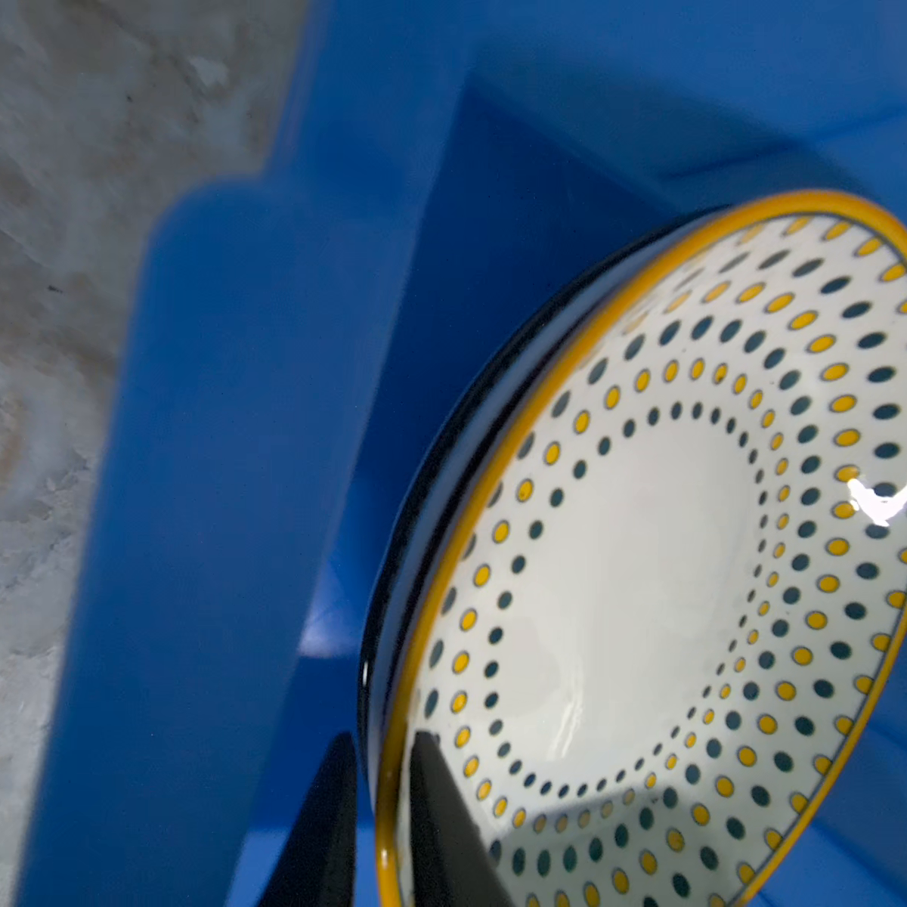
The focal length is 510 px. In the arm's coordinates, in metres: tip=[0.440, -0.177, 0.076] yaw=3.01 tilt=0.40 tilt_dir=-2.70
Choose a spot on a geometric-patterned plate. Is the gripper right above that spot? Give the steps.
Geometric-patterned plate: pixel (676, 558)
Going straight down, the gripper lands at: (377, 762)
Gap right in the image ≈ 0.106 m
Gap up in the image ≈ 0.008 m
Image right, in the arm's axes = (cos(yaw), sin(yaw)) = (cos(3.01), sin(3.01)) = (-0.991, 0.131)
Image up, in the arm's axes = (-sin(yaw), cos(yaw)) = (-0.131, -0.991)
Move = gap right × image right + gap up × image up = 0.106 × (-0.991, 0.131) + 0.008 × (-0.131, -0.991) = (-0.106, 0.006) m
Target = tip + move = (0.440, -0.177) + (-0.106, 0.006) = (0.334, -0.171) m
Distance to move = √((-0.106)² + 0.006²) = 0.106 m
Lined up (within 0.02 m)? 0.106 ≥ 0.02, so no
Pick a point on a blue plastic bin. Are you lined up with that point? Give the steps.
Blue plastic bin: pixel (222, 524)
Going straight down, the gripper lands at: (377, 762)
Gap right in the image ≈ -0.025 m
Gap up in the image ≈ 0.057 m
Image right, in the arm's axes = (cos(yaw), sin(yaw)) = (cos(3.01), sin(3.01)) = (-0.991, 0.131)
Image up, in the arm's axes = (-sin(yaw), cos(yaw)) = (-0.131, -0.991)
Move = gap right × image right + gap up × image up = -0.025 × (-0.991, 0.131) + 0.057 × (-0.131, -0.991) = (0.017, -0.060) m
Target = tip + move = (0.440, -0.177) + (0.017, -0.060) = (0.457, -0.237) m
Distance to move = √(0.017² + (-0.060)²) = 0.062 m
Lined up (within 0.02 m)? 0.062 ≥ 0.02, so no
